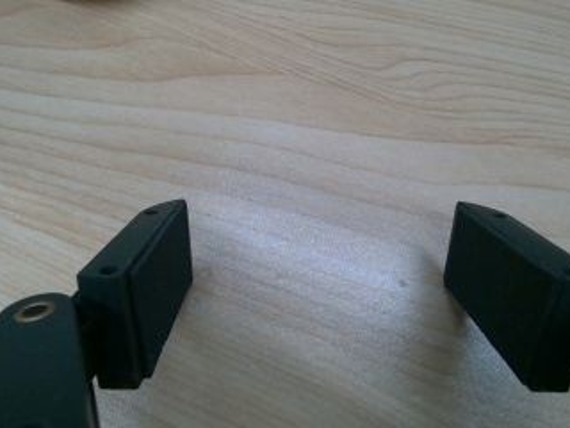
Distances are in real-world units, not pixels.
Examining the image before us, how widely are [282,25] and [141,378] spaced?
0.448ft

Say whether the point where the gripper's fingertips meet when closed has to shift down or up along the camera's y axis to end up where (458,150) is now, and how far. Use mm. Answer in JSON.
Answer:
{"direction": "up", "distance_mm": 27}

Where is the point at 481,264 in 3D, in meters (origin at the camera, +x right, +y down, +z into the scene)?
(0.040, 0.010, 0.078)

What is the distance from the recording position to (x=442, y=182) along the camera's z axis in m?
0.118

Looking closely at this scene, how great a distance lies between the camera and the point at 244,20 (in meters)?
0.154

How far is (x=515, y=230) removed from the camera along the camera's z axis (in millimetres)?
75

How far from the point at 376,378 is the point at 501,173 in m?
0.075

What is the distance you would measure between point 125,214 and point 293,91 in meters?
0.069

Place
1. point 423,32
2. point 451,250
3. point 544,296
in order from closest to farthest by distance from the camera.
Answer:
point 544,296
point 451,250
point 423,32

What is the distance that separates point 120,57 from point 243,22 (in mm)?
49

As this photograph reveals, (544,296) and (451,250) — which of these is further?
(451,250)

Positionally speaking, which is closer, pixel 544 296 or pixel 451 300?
pixel 544 296

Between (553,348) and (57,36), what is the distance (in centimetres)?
18.4

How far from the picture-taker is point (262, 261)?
106mm

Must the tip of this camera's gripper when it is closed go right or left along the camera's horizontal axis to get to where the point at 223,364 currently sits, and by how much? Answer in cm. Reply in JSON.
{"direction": "left", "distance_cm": 2.4}

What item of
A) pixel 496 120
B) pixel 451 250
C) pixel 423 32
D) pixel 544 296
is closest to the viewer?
pixel 544 296

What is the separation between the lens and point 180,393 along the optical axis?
9.0cm

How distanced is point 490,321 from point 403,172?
0.184 ft

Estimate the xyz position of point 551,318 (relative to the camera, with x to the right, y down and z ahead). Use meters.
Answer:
(0.043, 0.017, 0.062)

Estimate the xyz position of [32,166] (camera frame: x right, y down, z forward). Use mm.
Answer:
(-79, -15, 121)

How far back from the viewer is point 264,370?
0.093 meters

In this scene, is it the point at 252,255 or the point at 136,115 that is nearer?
the point at 252,255

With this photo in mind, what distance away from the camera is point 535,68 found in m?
0.142

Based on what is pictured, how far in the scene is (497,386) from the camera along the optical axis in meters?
0.091

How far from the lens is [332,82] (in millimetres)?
138

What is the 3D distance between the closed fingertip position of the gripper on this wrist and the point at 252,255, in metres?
0.020

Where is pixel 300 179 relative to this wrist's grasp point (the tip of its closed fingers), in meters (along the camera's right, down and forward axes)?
(-0.005, -0.017, 0.007)
